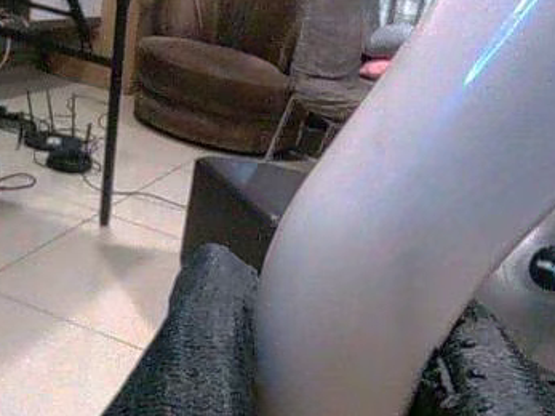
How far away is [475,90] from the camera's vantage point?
2.52 inches

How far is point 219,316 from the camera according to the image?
7.3 cm

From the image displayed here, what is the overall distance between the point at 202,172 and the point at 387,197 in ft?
4.503

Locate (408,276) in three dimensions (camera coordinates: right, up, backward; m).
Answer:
(0.013, -0.007, -0.065)

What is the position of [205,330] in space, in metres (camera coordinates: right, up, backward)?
(-0.008, -0.013, -0.070)

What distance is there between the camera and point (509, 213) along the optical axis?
6.6cm

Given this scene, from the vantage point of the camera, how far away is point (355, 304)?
6.6cm

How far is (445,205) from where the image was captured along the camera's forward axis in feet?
0.211

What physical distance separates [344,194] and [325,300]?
1.1 cm

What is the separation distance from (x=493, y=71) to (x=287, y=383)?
0.038 m

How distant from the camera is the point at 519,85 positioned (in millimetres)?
63

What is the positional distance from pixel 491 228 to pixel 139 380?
0.127 feet

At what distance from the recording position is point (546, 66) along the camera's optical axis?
63mm

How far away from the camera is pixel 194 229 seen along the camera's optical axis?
4.797 feet

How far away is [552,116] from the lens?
0.208 ft

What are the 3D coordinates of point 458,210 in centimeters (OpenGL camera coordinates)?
(1.8, 0.0, -6.4)

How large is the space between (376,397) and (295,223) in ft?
0.068
